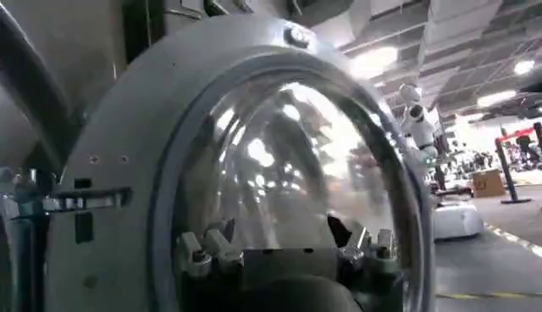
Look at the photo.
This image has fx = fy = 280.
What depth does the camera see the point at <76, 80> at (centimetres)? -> I'd say 25.2 centimetres.
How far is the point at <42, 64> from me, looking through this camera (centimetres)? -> Close to 22.5 centimetres.
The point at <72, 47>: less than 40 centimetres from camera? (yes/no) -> yes
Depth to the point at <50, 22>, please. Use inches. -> It's roughly 9.3 inches from the lens.
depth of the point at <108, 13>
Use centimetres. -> Roughly 29.7 centimetres.
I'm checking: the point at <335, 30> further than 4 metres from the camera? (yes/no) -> yes
